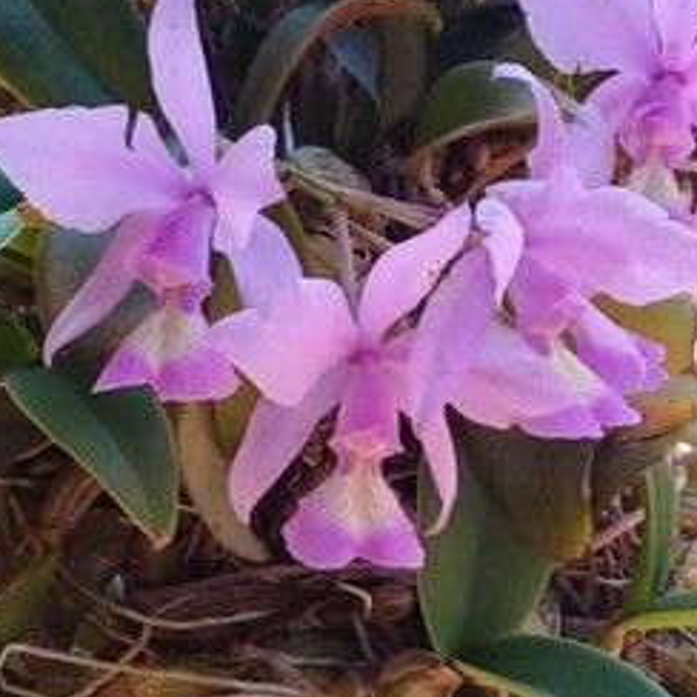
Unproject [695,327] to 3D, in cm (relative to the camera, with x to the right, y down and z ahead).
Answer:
(10, -1, 60)

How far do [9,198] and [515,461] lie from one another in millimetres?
156

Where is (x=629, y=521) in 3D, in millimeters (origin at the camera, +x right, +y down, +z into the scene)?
(86, 53, 609)

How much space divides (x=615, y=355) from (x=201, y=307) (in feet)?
0.33

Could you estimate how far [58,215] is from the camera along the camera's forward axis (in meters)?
0.44

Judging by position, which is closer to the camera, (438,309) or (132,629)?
(438,309)

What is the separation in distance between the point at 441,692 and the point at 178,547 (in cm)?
9

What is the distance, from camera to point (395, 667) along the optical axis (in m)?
0.58

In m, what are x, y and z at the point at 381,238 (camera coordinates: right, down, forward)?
(0.01, -0.03, 0.54)

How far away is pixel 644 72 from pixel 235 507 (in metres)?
0.15

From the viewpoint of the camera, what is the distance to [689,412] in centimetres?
57

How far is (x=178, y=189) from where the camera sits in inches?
17.9

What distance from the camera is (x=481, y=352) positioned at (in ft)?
1.51

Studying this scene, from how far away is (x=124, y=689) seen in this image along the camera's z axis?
0.61 meters

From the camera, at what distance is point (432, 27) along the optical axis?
1.86 feet

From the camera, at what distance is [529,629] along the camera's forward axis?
592mm

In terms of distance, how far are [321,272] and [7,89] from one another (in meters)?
0.12

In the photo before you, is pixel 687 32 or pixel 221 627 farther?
pixel 221 627

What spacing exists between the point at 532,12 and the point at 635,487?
0.19 m

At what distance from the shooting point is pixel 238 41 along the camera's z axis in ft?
1.97

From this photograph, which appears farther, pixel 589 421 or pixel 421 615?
pixel 421 615
